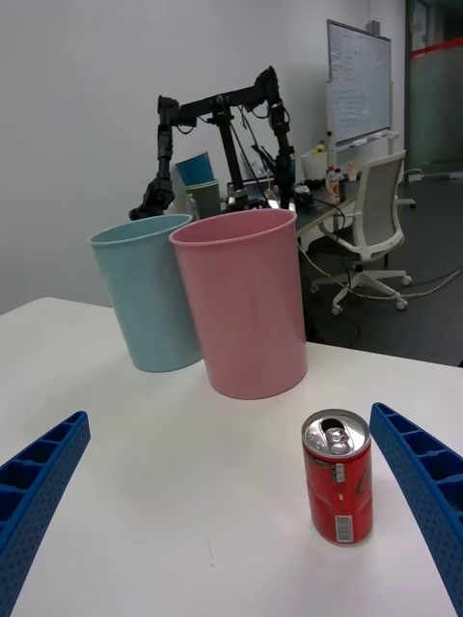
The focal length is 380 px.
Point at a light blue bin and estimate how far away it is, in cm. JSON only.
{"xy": [142, 275], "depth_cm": 54.0}
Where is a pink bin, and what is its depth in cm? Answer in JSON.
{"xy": [243, 287], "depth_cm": 44.0}
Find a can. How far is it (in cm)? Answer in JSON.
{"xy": [337, 453], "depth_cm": 27.6}
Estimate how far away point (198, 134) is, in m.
2.303
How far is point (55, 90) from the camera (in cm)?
160.3
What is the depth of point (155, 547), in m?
0.341
